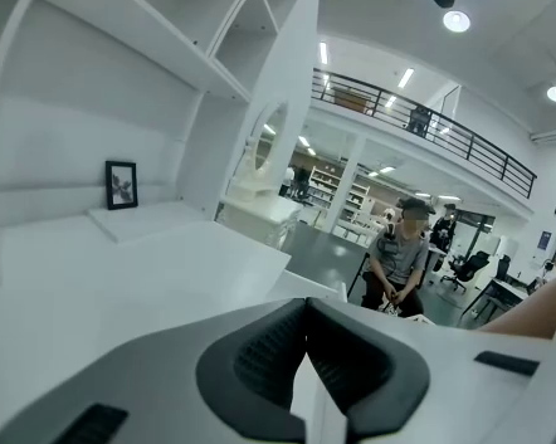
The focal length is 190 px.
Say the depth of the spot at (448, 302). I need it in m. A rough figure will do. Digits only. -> 2.78
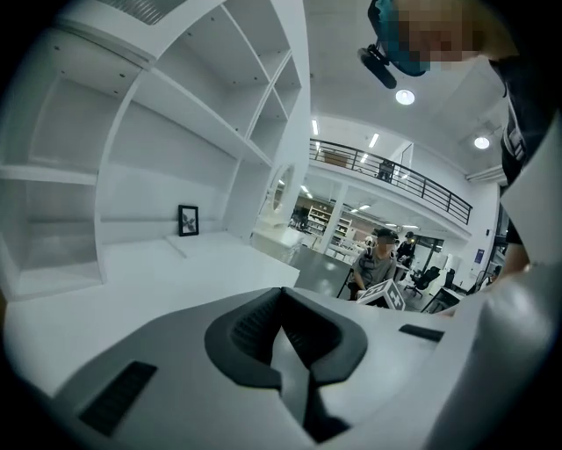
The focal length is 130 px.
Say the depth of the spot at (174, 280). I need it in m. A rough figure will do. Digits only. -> 0.32
